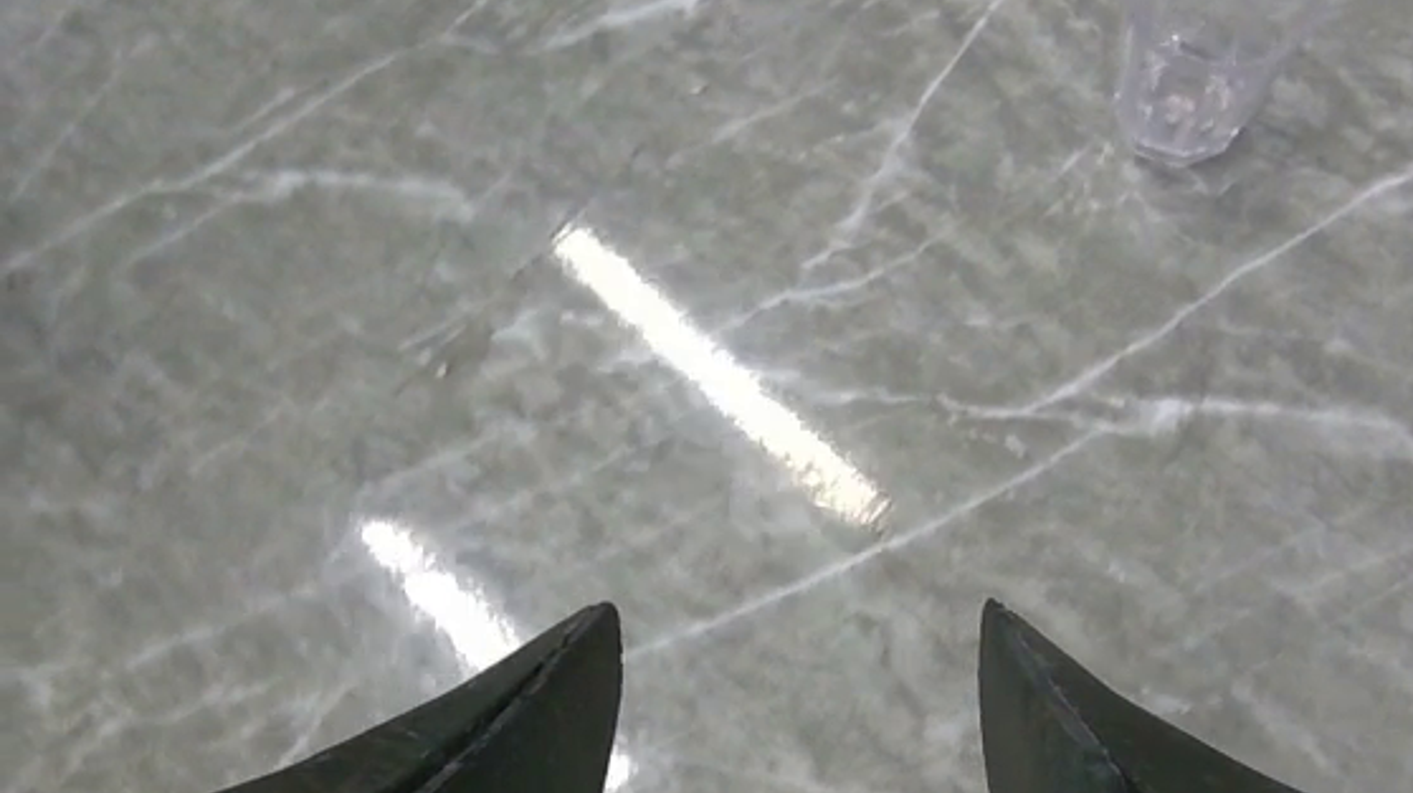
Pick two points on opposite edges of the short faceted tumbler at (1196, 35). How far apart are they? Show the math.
Physical span ≈ 6.8 cm
Edges: (1125, 35), (1305, 35)
Apparent span = 1305 - 1125 = 180 px
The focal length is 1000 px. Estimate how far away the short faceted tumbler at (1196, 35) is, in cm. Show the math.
Depth = focal length * physical span / apparent span = 1000 * 6.8 / 180 = 37.8 cm
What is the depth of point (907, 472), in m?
0.37
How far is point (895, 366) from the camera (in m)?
0.38
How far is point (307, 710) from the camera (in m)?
0.38
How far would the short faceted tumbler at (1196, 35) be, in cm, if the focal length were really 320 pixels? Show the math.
Depth = focal length * physical span / apparent span = 320 * 6.8 / 180 = 12.1 cm
